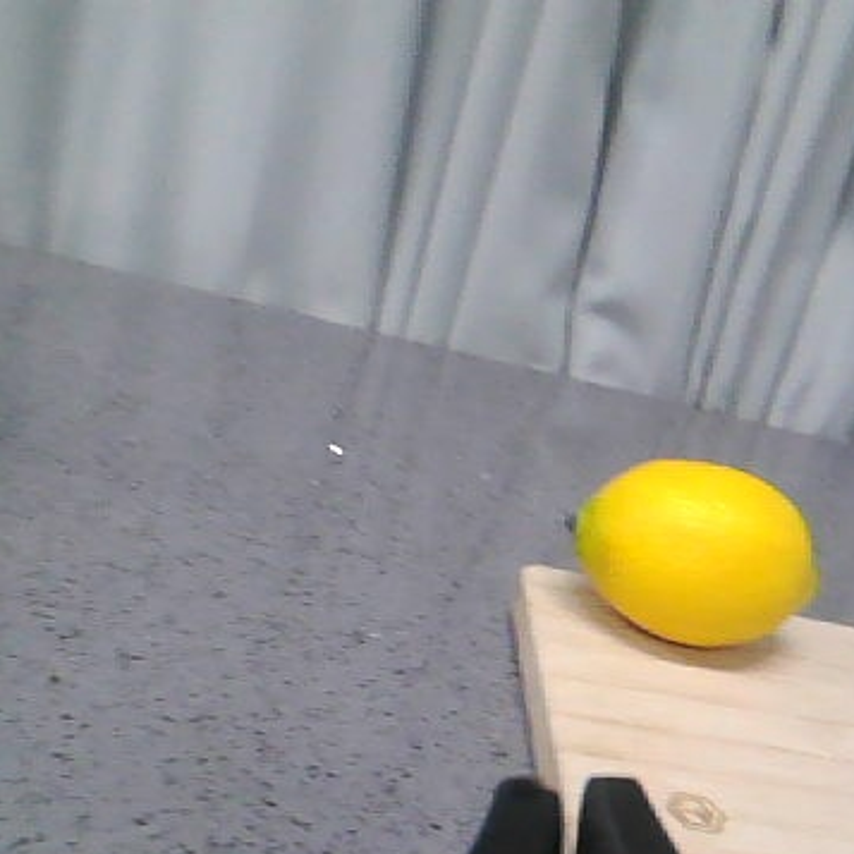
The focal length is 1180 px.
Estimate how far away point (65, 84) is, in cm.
65.3
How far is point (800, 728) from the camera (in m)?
0.40
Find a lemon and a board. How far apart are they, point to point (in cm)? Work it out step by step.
Lemon: at (697, 549), depth ≈ 39.0 cm
Board: at (850, 783), depth ≈ 37.4 cm
Offset in the image plane ≈ 8.7 cm
Depth offset = 39.0 - 37.4 = 1.6 cm
Straight-line distance = sqrt(offset in the image plane^2 + depth offset^2) = sqrt(8.7^2 + 1.6^2) = 8.8 cm
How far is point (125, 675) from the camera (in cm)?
34.6
